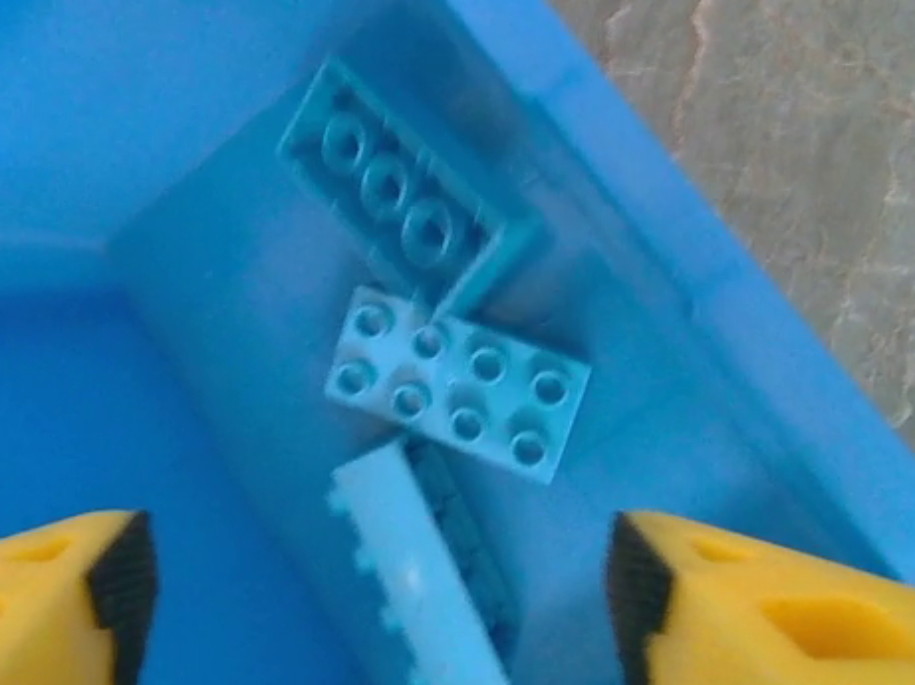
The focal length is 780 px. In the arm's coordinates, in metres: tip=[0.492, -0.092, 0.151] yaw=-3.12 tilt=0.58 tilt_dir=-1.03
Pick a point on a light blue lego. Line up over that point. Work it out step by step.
Light blue lego: pixel (469, 386)
Spot straight below the gripper: (514, 412)
Offset right in the picture ≈ -0.012 m
Offset up in the picture ≈ 0.006 m
Picture right, in the arm's axes = (cos(yaw), sin(yaw)) = (cos(-3.12), sin(-3.12)) = (-1.000, -0.022)
Picture up, in the arm's axes = (-sin(yaw), cos(yaw)) = (0.022, -1.000)
Move = offset right × picture right + offset up × picture up = -0.012 × (-1.000, -0.022) + 0.006 × (0.022, -1.000) = (0.012, -0.006) m
New position = tip + move = (0.492, -0.092) + (0.012, -0.006) = (0.504, -0.098) m
Length of the move = √(0.012² + (-0.006)²) = 0.013 m
Lined up to begin with (within 0.02 m)? 0.013 < 0.02, so yes
